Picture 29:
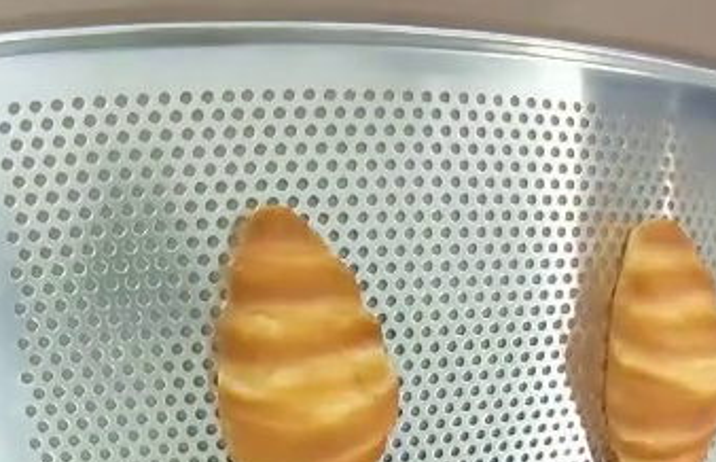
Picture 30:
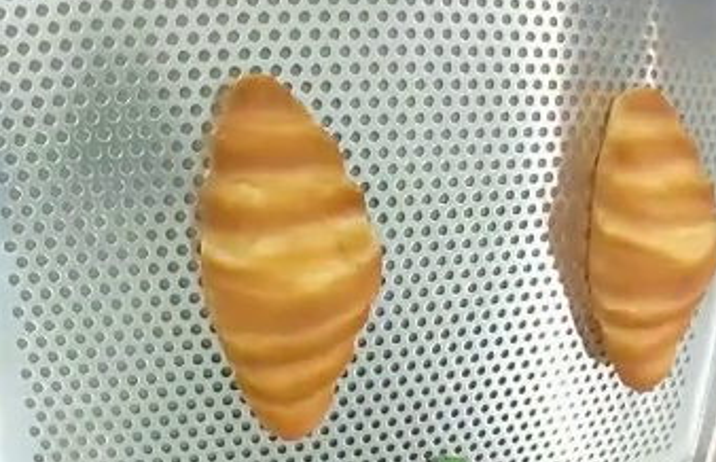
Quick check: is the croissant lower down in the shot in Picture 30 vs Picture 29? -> No.
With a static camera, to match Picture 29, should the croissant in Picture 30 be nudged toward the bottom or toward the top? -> Toward the bottom.
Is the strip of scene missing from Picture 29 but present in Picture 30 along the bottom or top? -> Bottom.
